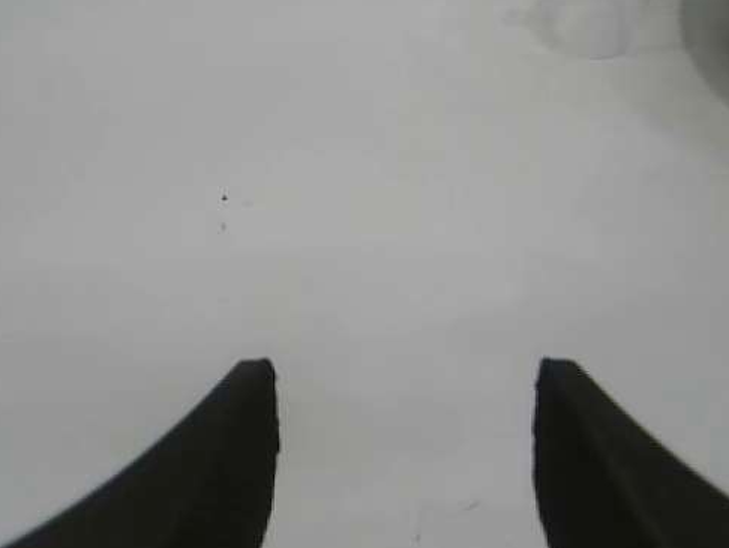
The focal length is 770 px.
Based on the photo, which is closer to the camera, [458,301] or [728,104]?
[458,301]

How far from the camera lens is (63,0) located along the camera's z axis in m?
0.546

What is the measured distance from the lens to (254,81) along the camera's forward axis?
496mm

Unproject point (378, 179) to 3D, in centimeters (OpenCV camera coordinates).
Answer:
(0.9, -5.6, 45.1)

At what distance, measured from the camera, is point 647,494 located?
0.082 metres

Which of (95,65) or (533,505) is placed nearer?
(533,505)

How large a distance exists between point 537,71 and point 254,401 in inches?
16.80

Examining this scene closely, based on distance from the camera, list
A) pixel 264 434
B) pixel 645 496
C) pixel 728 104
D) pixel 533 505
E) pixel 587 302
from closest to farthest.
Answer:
1. pixel 645 496
2. pixel 264 434
3. pixel 533 505
4. pixel 587 302
5. pixel 728 104

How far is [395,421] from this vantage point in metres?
0.380

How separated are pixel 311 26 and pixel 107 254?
20.4 cm

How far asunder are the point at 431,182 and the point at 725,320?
175 mm

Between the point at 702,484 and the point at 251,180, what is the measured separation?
1.288ft

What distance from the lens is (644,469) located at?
88 millimetres

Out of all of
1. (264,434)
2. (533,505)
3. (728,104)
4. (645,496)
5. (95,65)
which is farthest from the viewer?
(95,65)

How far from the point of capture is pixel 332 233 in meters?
0.434

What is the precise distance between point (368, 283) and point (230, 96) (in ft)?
0.534

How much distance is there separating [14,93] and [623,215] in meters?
0.386

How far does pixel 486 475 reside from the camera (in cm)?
36.6

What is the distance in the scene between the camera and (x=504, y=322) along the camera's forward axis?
0.401 m

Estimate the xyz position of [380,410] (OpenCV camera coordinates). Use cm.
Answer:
(0.8, 6.7, 38.3)

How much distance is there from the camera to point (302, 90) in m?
0.489

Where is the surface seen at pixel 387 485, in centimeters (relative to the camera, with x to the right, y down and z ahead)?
(1.1, 9.8, 36.7)
